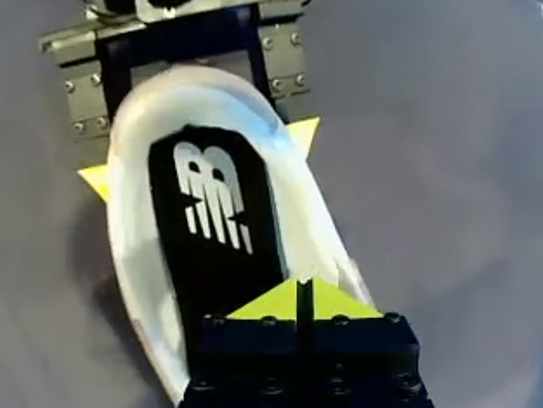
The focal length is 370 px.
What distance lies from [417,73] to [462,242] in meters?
0.127

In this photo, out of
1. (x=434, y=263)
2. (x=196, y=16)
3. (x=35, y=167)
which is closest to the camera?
(x=196, y=16)

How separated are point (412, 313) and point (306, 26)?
0.211 m

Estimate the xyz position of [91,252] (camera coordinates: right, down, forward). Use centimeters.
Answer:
(-11.4, 3.4, 21.2)

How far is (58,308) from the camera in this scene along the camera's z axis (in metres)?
0.209

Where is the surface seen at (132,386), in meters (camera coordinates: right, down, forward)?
(-0.095, 0.127, 0.216)

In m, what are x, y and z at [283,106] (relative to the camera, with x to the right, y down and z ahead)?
(0.005, -0.046, 0.169)

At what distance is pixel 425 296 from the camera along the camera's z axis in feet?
0.779

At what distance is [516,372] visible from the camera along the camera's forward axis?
0.251 m

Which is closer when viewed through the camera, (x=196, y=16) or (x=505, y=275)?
(x=196, y=16)

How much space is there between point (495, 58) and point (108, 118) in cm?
28.5

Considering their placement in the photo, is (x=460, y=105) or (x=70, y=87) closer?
(x=70, y=87)

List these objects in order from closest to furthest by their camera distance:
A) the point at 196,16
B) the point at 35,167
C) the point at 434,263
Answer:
1. the point at 196,16
2. the point at 35,167
3. the point at 434,263

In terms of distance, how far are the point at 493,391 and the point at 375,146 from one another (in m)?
0.242

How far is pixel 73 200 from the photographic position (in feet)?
0.690

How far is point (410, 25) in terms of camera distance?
0.765 ft

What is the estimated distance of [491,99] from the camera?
242 mm

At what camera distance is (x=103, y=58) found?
0.512ft

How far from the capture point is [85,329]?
212 mm

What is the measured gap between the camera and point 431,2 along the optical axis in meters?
0.235

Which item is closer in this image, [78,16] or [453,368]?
[78,16]

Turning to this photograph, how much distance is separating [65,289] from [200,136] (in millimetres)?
141

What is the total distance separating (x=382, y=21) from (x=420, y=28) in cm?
3.2
